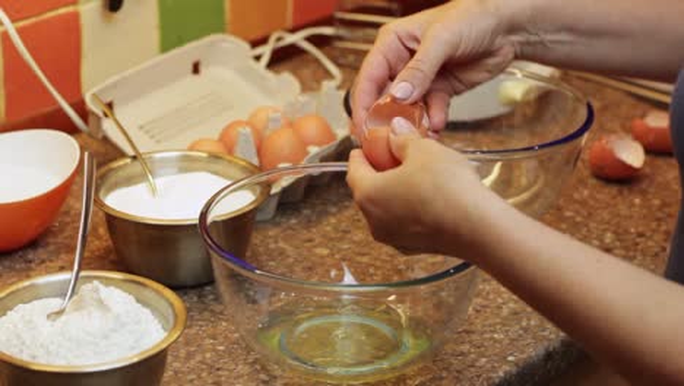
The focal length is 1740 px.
### how long is the thing, the white plastic egg carton near (211, 103)
(in meters) Format: JSON
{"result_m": 0.25}

### I'd like to know the width of the stainless steel bowl near (173, 236). (in meters) Format: JSON
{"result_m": 0.13}

### What's the camera's distance to the white plastic egg carton near (211, 103)? (in meters) Format: JSON
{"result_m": 1.68}

